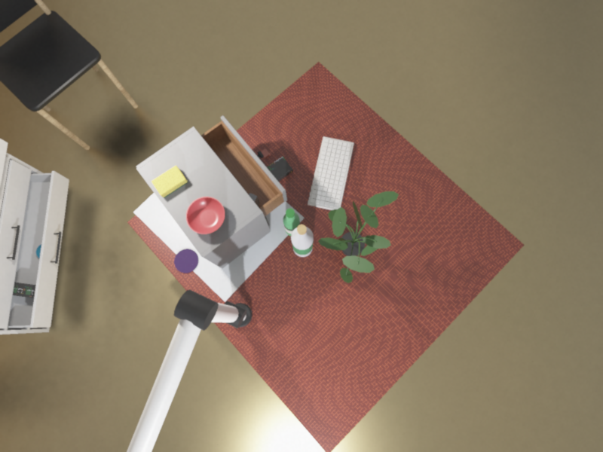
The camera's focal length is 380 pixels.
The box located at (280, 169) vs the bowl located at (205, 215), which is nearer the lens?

the bowl

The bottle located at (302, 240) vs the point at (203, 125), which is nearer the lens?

the bottle located at (302, 240)

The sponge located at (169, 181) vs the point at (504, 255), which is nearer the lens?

the sponge located at (169, 181)

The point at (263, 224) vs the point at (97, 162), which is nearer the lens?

the point at (263, 224)

